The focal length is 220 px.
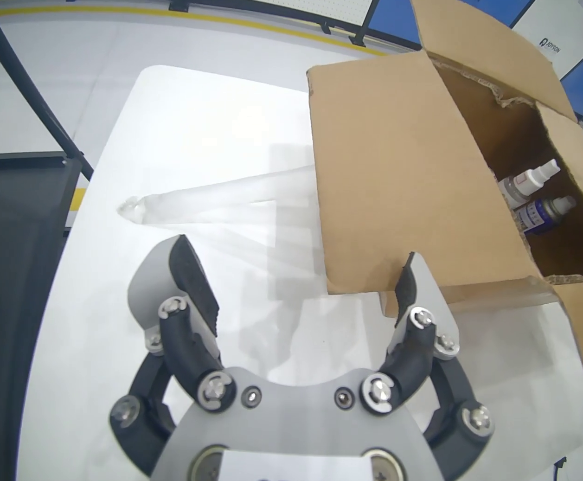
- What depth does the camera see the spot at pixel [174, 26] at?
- 137 centimeters
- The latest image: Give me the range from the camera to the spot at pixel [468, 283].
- 12 centimeters
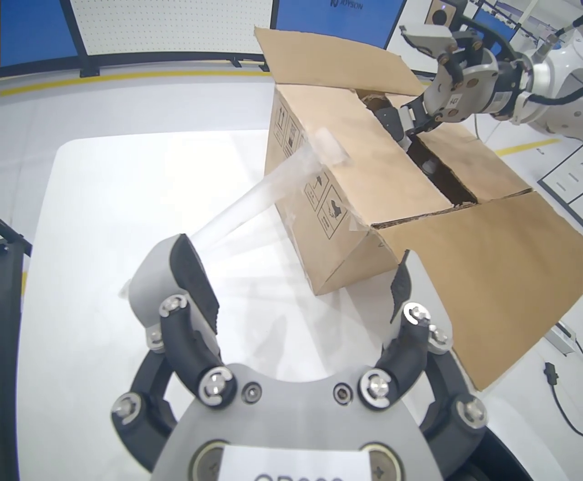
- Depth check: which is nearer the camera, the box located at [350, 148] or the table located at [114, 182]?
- the box
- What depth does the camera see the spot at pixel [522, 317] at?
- 15 centimeters
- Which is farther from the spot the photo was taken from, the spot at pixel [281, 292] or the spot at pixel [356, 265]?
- the spot at pixel [281, 292]
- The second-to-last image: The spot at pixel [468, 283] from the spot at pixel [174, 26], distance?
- 209 centimeters
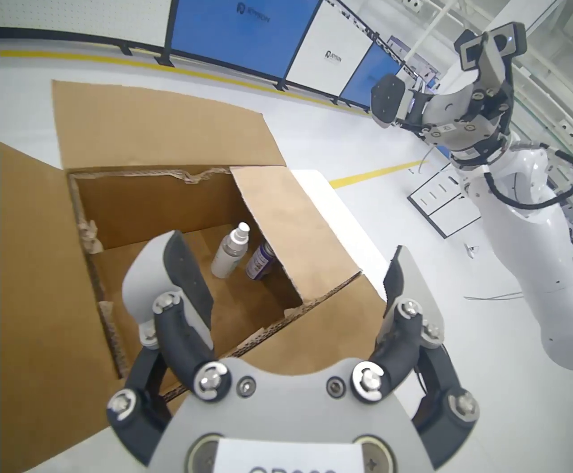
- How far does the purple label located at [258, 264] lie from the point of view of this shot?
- 36 centimeters
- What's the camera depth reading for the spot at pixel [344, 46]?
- 256 centimeters
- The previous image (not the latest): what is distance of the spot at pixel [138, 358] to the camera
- 22 centimeters
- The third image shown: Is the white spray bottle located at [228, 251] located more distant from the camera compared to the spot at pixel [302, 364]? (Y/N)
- Y
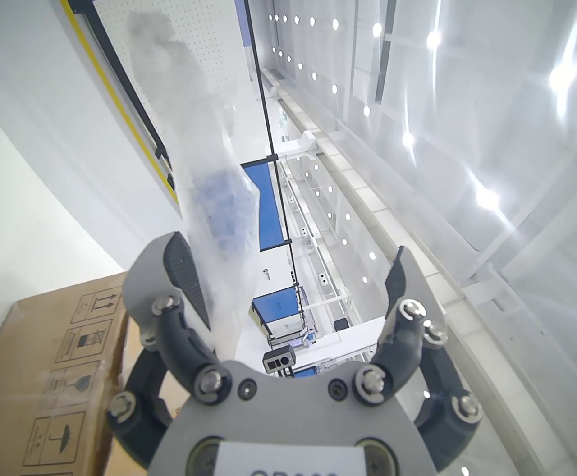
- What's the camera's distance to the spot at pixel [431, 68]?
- 352 centimeters
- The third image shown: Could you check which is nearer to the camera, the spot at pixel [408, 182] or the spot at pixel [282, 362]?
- the spot at pixel [282, 362]
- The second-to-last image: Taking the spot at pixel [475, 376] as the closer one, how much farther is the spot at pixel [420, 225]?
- 96 centimeters
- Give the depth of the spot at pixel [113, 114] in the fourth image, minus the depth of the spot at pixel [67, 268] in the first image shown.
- 127 centimeters
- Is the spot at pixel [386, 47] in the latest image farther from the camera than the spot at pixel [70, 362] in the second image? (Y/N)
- Y
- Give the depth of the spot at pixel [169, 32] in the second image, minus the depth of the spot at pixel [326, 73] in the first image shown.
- 131 centimeters
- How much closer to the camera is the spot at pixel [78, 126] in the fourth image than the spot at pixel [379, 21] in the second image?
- 91 centimeters
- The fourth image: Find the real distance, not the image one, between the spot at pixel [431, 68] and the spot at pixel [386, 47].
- 124 centimeters
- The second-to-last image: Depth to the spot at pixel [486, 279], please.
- 245 centimeters
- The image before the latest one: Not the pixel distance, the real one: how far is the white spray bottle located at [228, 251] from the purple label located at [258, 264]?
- 7 centimeters
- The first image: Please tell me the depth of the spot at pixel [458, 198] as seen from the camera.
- 14 centimeters
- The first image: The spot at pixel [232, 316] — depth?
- 22 centimeters
